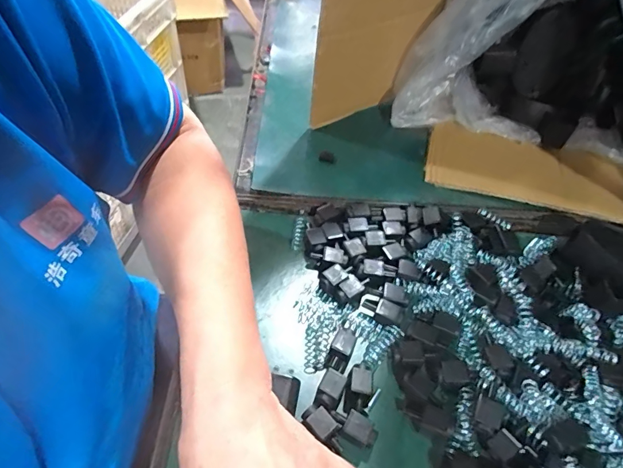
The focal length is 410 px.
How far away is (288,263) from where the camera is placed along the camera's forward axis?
420 mm

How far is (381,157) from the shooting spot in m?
0.55

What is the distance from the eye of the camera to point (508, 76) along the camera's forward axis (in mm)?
559

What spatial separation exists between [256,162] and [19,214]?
31.6cm

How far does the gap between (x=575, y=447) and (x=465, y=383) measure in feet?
0.27

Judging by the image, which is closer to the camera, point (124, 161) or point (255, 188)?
point (124, 161)

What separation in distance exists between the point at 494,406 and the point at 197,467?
22.2 cm

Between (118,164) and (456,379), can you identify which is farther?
(456,379)

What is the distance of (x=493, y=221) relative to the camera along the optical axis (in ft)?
1.53

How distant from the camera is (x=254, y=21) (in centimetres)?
180.1

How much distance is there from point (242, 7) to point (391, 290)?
5.656ft

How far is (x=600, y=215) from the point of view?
18.96 inches

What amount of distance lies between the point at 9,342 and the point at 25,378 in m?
0.03

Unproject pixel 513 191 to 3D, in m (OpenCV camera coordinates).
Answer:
(0.243, -0.051, 0.504)

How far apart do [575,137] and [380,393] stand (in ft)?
1.54

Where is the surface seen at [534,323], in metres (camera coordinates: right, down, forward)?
(0.203, 0.082, 0.380)

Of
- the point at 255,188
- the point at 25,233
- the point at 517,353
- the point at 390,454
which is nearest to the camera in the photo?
the point at 25,233

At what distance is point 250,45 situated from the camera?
7.114ft

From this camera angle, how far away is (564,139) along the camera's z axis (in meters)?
0.55

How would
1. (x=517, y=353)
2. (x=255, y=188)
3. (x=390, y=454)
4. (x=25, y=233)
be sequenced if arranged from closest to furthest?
(x=25, y=233), (x=390, y=454), (x=517, y=353), (x=255, y=188)

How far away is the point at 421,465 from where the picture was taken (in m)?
0.32

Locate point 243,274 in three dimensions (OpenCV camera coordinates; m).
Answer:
(-0.049, 0.029, 0.290)

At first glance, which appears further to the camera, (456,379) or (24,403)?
(456,379)
